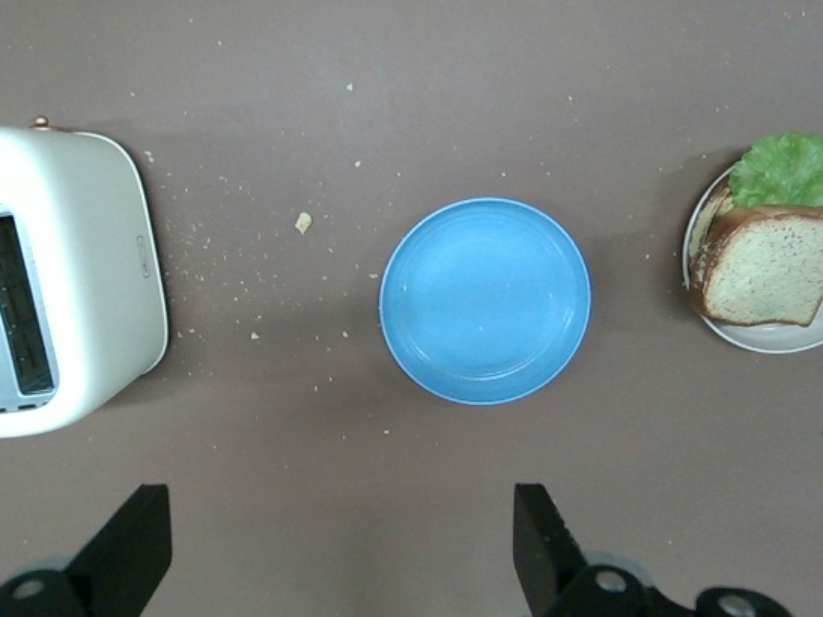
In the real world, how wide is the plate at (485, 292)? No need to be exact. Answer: 20 cm
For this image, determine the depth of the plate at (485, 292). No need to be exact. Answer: 56 cm
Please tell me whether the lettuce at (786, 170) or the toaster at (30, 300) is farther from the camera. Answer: the lettuce
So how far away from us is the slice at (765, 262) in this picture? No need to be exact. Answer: 50 cm
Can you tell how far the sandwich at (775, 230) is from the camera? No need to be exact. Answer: 48 cm
